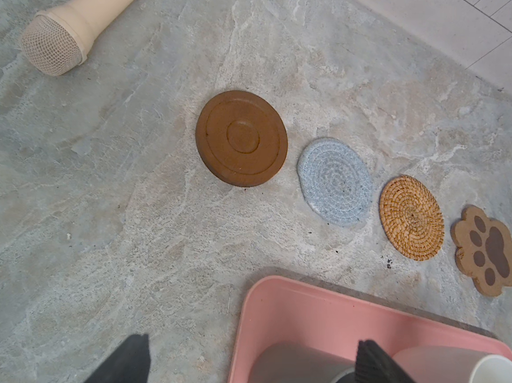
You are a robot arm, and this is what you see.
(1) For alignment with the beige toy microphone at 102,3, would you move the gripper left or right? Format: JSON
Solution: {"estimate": "left"}
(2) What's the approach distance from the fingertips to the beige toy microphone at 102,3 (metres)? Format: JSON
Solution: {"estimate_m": 0.281}
